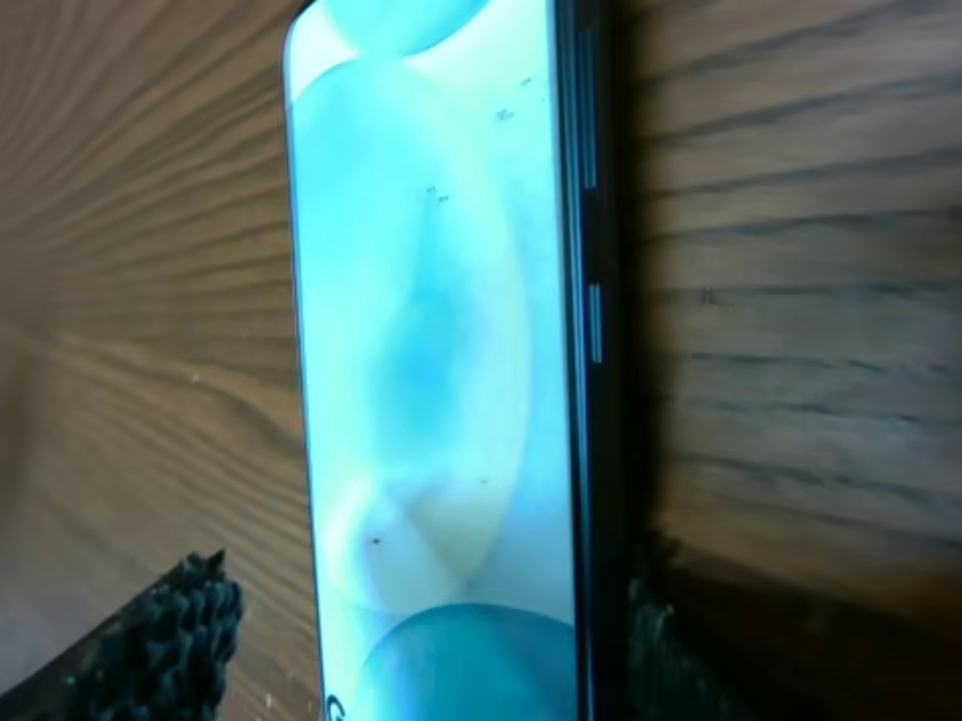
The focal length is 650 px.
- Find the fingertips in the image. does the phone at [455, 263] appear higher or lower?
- Higher
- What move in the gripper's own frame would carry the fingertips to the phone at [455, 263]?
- Right 0.4 centimetres, up 4.3 centimetres, forward 2.5 centimetres
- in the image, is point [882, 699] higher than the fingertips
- No
